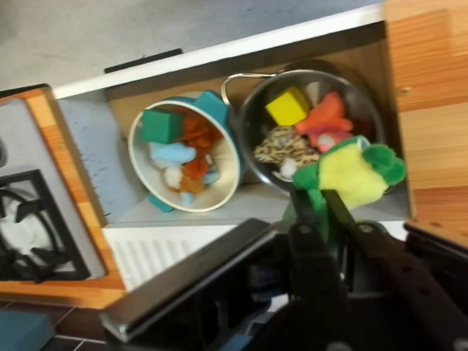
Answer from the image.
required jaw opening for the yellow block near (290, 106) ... 3.7 centimeters.
